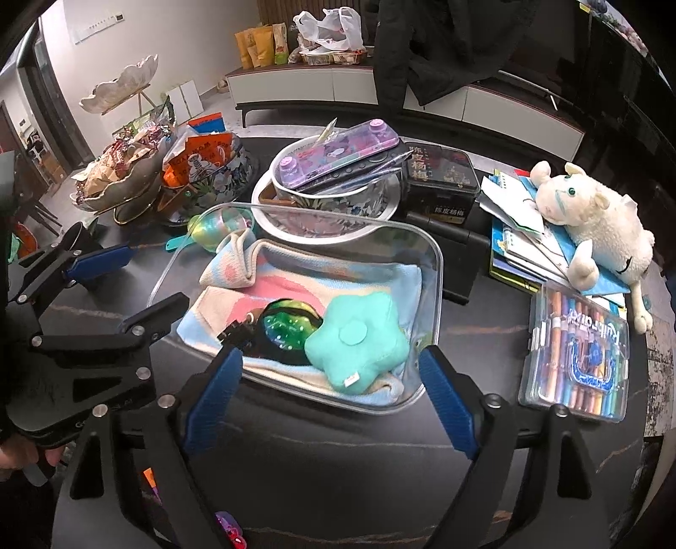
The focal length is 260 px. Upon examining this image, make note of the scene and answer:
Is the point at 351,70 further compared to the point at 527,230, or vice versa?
the point at 351,70

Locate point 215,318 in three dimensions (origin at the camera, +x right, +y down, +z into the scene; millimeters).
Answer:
(-119, 44, 245)

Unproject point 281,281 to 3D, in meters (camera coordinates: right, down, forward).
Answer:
(-0.057, 0.007, 0.290)

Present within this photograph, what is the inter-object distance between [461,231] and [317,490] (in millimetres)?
303

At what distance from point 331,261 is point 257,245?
0.266 ft

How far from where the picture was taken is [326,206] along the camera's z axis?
0.911ft

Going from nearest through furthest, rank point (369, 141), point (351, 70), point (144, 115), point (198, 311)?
1. point (198, 311)
2. point (369, 141)
3. point (144, 115)
4. point (351, 70)

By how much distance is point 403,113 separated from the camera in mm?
1076

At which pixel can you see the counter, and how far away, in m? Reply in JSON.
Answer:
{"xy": [338, 473], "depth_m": 0.190}

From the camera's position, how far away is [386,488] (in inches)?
6.97

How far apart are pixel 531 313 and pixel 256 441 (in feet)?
1.121

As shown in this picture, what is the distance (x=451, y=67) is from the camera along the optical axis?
2.618ft

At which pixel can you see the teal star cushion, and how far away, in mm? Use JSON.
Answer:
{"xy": [357, 340], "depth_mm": 176}

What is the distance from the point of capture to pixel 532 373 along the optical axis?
195 millimetres

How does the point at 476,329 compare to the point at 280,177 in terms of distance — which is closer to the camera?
the point at 476,329

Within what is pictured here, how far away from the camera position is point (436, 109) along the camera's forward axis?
987 mm

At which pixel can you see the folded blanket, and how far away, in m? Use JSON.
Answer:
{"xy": [296, 275], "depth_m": 0.291}

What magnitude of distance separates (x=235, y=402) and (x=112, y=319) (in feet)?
0.840

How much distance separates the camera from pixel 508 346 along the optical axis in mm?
236

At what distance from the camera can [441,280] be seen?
0.608 feet

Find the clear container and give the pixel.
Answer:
(435, 270)
